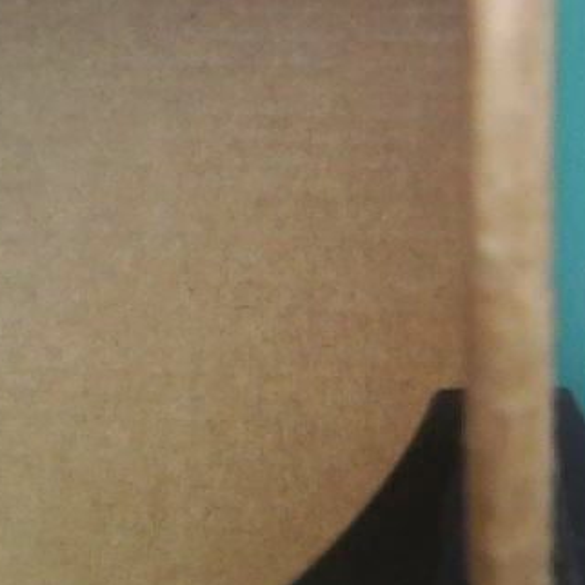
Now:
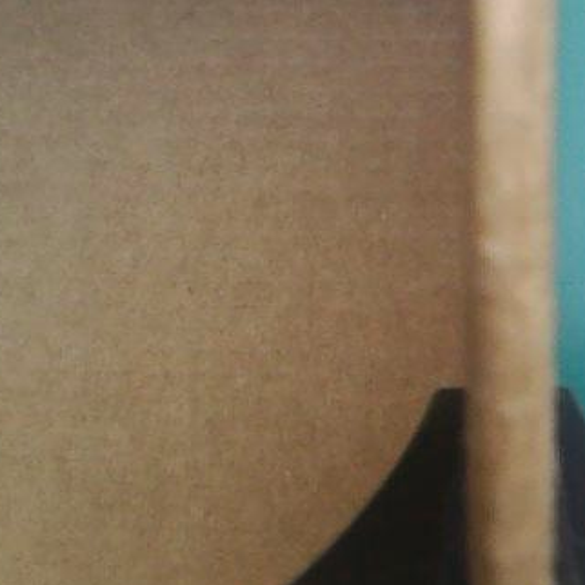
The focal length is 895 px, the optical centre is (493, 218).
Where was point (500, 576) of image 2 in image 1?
moved
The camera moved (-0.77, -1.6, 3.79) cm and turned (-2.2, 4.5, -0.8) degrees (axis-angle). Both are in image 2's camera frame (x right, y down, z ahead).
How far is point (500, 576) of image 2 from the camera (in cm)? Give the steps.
Match in image 1: it moved, so can't triangulate
Depth by eye ≈ 7.2 cm
